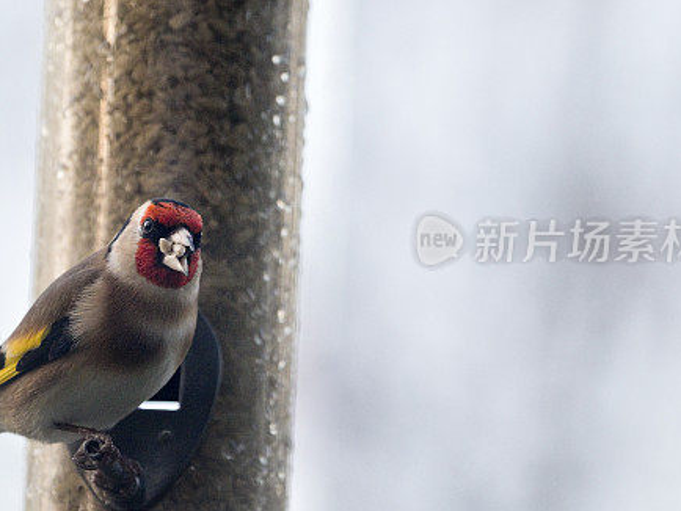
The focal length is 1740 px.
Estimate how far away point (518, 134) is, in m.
0.731
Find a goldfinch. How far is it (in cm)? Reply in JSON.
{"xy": [88, 340], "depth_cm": 47.2}
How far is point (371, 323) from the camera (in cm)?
76.7
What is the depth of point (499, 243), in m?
0.726
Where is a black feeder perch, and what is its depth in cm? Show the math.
Pixel: (154, 434)
Edge pixels: (101, 502), (218, 340)
Size in the image = √((218 - 101)² + (502 - 340)²) = 200 px
Real size ≈ 5.9 cm
Distance = focal length × real size / size in the image = 1740 × 5.9 / 200 = 51.3 cm
